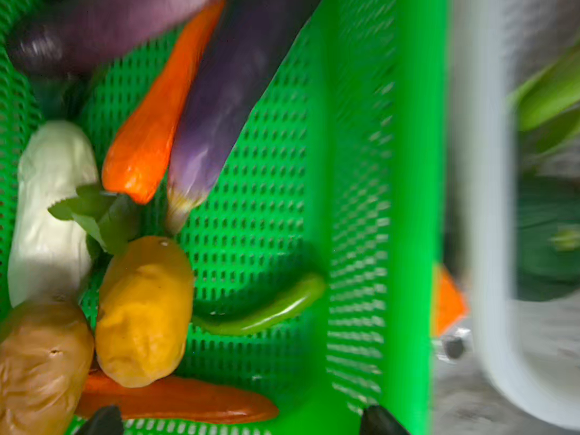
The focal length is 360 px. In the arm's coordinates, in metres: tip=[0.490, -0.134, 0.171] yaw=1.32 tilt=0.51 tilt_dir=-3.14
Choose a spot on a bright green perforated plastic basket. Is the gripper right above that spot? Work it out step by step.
Bright green perforated plastic basket: pixel (327, 191)
Going straight down, the gripper lands at: (267, 316)
Gap right in the image ≈ 0.040 m
Gap up in the image ≈ 0.075 m
Image right, in the arm's axes = (cos(yaw), sin(yaw)) = (cos(1.32), sin(1.32)) = (0.248, 0.969)
Image up, in the arm's axes = (-sin(yaw), cos(yaw)) = (-0.969, 0.248)
Move = gap right × image right + gap up × image up = 0.040 × (0.248, 0.969) + 0.075 × (-0.969, 0.248) = (-0.063, 0.057) m
Target = tip + move = (0.490, -0.134) + (-0.063, 0.057) = (0.427, -0.077) m
Length of the move = √((-0.063)² + 0.057²) = 0.085 m
Lined up (within 0.02 m)? 0.085 ≥ 0.02, so no
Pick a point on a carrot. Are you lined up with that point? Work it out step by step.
Carrot: pixel (137, 160)
Going straight down, the gripper lands at: (267, 316)
Gap right in the image ≈ -0.080 m
Gap up in the image ≈ 0.092 m
Image right, in the arm's axes = (cos(yaw), sin(yaw)) = (cos(1.32), sin(1.32)) = (0.248, 0.969)
Image up, in the arm's axes = (-sin(yaw), cos(yaw)) = (-0.969, 0.248)
Move = gap right × image right + gap up × image up = -0.080 × (0.248, 0.969) + 0.092 × (-0.969, 0.248) = (-0.109, -0.055) m
Target = tip + move = (0.490, -0.134) + (-0.109, -0.055) = (0.381, -0.189) m
Length of the move = √((-0.109)² + (-0.055)²) = 0.122 m
Lined up (within 0.02 m)? 0.122 ≥ 0.02, so no
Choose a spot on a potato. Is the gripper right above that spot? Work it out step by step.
Potato: pixel (31, 381)
Going straight down, the gripper lands at: (267, 316)
Gap right in the image ≈ -0.117 m
Gap up in the image ≈ -0.022 m
Image right, in the arm's axes = (cos(yaw), sin(yaw)) = (cos(1.32), sin(1.32)) = (0.248, 0.969)
Image up, in the arm's axes = (-sin(yaw), cos(yaw)) = (-0.969, 0.248)
Move = gap right × image right + gap up × image up = -0.117 × (0.248, 0.969) + (-0.022) × (-0.969, 0.248) = (-0.008, -0.119) m
Target = tip + move = (0.490, -0.134) + (-0.008, -0.119) = (0.482, -0.253) m
Length of the move = √((-0.008)² + (-0.119)²) = 0.119 m
Lined up (within 0.02 m)? 0.119 ≥ 0.02, so no
